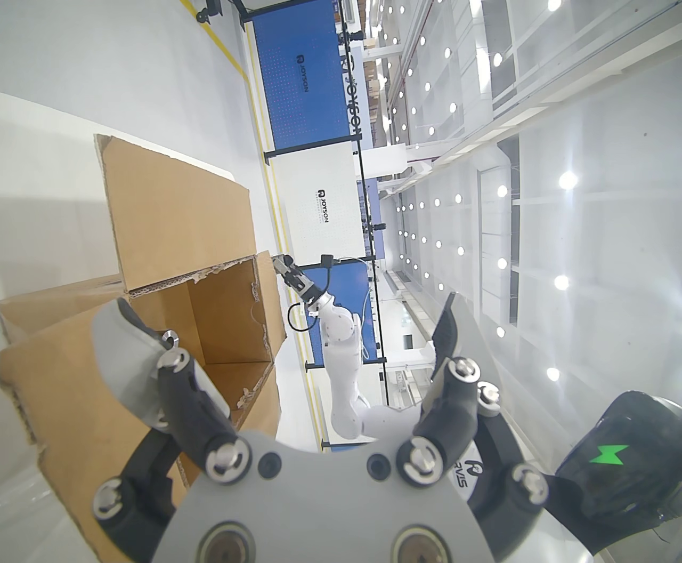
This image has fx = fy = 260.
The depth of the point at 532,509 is 0.056 metres.
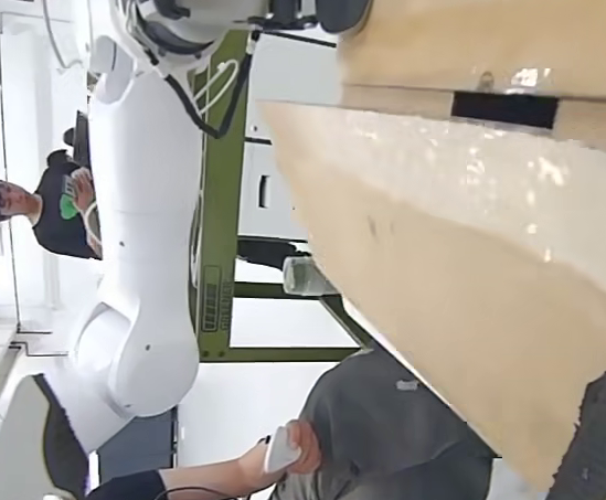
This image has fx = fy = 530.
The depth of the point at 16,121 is 6.372 metres.
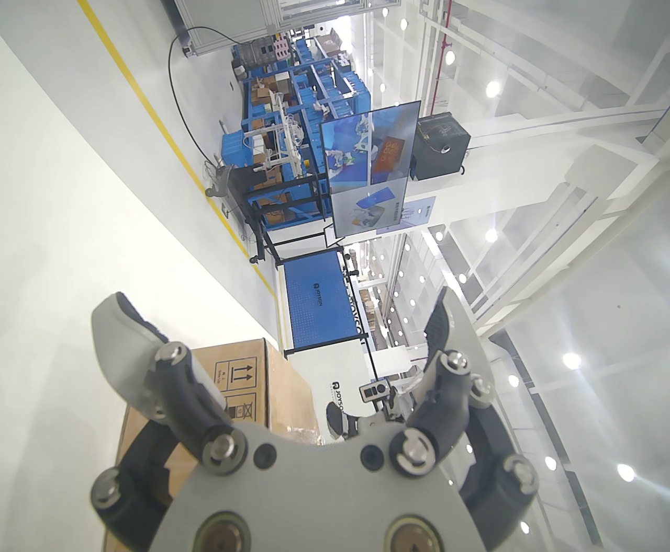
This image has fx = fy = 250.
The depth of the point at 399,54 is 4.485 metres.
